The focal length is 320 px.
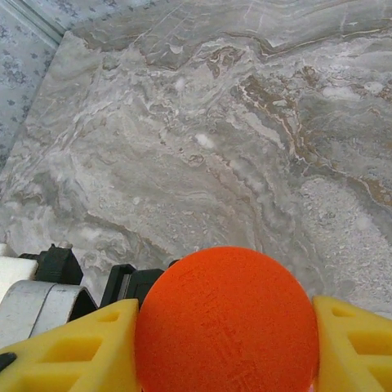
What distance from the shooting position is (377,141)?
276 mm

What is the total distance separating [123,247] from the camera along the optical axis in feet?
1.289

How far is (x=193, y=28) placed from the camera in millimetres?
471

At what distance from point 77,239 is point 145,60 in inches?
11.46

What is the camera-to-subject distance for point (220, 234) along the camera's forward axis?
1.079 ft

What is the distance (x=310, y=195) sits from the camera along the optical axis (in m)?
0.292

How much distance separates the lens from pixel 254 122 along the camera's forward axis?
0.354 m

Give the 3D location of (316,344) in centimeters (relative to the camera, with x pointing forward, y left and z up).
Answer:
(6.5, -2.5, -3.1)

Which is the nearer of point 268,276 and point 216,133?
point 268,276

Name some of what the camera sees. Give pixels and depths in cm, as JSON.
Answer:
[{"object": "round cap", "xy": [227, 314], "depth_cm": 7.8}]

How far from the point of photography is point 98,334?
0.074 m

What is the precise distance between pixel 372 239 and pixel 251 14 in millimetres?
331

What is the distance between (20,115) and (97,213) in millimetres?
404

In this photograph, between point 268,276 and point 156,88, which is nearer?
point 268,276

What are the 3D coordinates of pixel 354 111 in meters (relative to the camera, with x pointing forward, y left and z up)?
(0.297, -0.153, 0.082)

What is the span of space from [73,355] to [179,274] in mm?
30

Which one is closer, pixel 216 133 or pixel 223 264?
pixel 223 264

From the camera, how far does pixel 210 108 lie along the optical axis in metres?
0.398
